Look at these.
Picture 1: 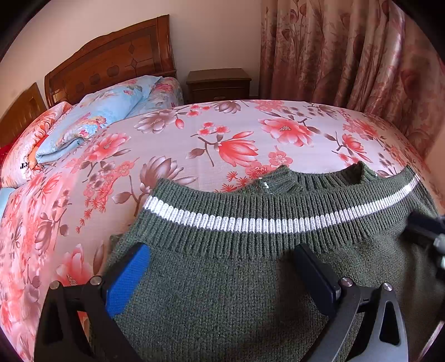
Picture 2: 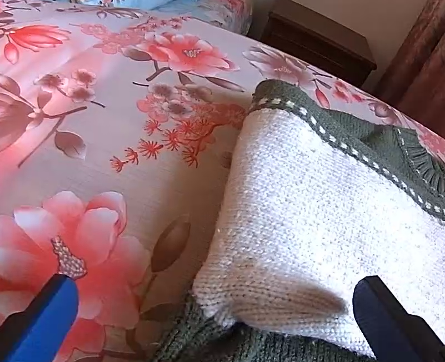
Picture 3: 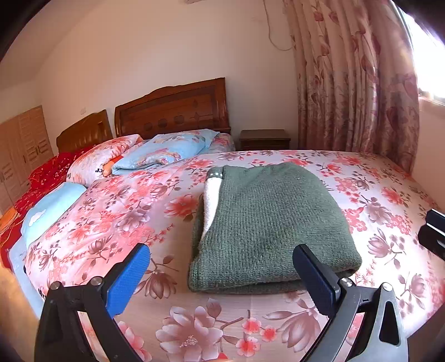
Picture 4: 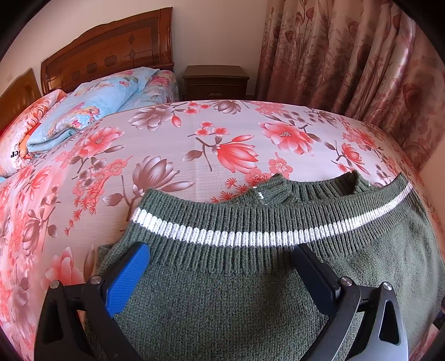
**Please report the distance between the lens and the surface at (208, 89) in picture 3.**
around 59.6 inches

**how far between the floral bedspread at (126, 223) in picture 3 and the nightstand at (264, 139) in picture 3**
around 54.7 inches

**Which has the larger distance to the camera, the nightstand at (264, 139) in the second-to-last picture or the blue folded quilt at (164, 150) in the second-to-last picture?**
the nightstand

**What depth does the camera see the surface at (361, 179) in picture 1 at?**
around 5.5 inches

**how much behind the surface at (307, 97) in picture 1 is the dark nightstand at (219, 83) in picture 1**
around 14.7 inches

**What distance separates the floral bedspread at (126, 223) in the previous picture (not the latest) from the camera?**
around 12.7 inches

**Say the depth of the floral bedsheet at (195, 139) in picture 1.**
around 8.5 inches

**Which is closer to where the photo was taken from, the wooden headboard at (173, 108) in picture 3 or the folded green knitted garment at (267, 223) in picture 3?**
the folded green knitted garment

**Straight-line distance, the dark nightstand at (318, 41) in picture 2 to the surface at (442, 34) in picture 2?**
around 20.0 inches

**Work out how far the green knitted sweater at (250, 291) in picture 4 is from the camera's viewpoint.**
around 3.9 inches

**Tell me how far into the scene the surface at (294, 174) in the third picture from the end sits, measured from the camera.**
around 6.5 inches

